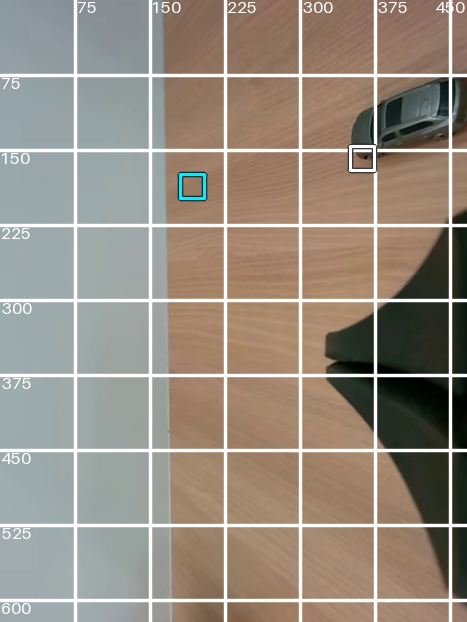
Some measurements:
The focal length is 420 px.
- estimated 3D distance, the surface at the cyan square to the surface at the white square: 8.4 inches
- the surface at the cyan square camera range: 16.9 inches
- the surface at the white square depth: 10.2 inches
